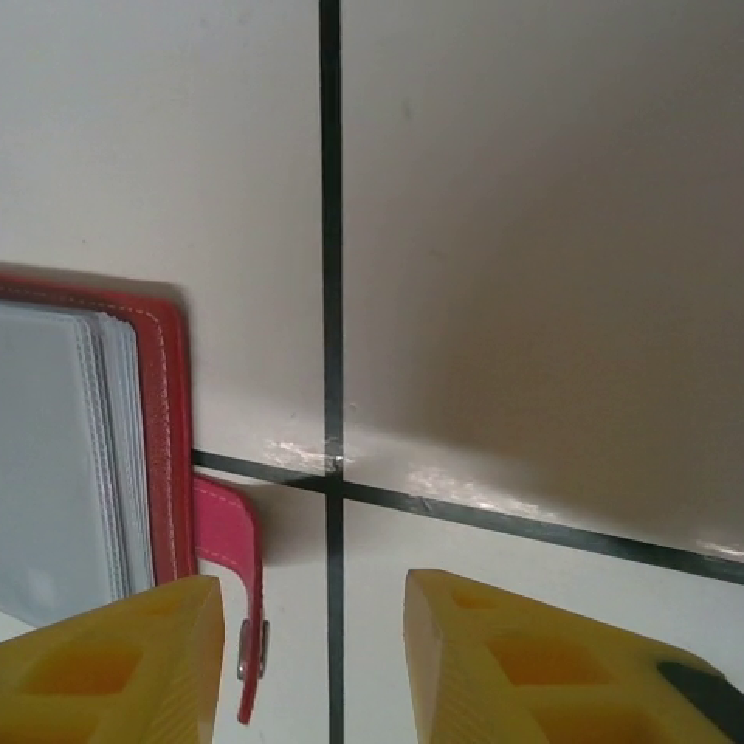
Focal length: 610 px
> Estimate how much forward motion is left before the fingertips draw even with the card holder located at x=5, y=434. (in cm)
Around 6.6 cm forward.
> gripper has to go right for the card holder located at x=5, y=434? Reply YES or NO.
NO.
